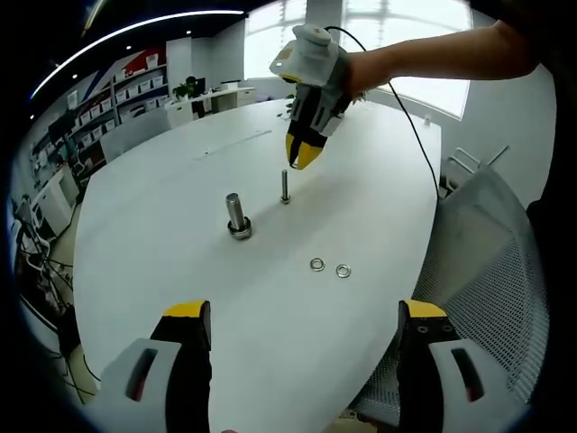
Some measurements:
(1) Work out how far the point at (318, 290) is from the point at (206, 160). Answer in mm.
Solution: 449mm
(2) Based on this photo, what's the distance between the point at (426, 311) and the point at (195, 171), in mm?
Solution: 504mm
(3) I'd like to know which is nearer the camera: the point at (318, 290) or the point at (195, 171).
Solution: the point at (318, 290)
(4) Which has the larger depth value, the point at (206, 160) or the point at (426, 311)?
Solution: the point at (206, 160)
